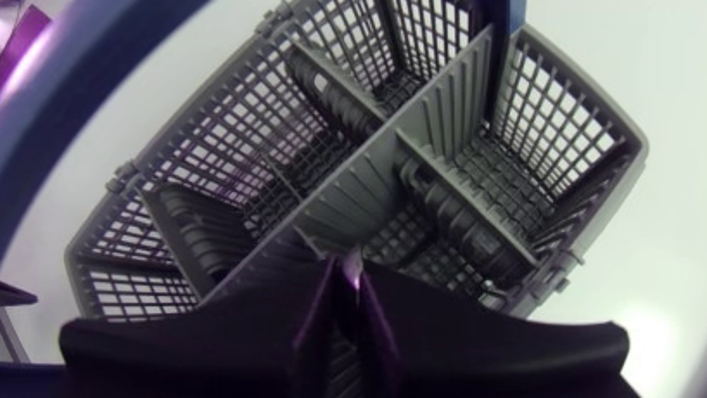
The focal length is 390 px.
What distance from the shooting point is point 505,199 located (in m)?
0.222

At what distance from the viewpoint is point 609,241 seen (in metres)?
0.206

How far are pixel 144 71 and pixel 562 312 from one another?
405 millimetres

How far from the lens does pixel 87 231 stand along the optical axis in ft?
0.563

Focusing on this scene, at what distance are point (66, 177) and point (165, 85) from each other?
156mm

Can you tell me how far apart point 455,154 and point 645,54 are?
0.176 metres

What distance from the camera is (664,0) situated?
8.63 inches

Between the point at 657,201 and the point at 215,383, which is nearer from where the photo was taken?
the point at 215,383

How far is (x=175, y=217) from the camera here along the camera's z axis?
6.97 inches

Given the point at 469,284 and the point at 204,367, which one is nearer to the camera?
the point at 204,367

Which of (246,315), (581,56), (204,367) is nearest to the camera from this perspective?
(204,367)

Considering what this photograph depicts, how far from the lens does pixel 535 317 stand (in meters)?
0.210

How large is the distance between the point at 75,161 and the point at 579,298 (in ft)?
1.502

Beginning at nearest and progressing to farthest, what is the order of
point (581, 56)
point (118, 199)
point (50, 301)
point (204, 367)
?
point (204, 367)
point (118, 199)
point (581, 56)
point (50, 301)

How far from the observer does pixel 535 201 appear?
8.54 inches

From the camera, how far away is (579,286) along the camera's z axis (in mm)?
205

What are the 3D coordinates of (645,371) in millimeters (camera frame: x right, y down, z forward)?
(183, 114, 180)

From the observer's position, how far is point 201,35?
32.4 cm

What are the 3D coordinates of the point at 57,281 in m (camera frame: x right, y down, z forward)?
(-0.299, 0.092, 0.312)

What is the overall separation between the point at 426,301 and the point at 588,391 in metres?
0.033

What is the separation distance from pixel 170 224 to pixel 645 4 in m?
0.369

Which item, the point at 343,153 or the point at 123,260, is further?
the point at 343,153

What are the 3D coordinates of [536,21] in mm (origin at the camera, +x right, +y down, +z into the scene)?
(136, -128, 246)
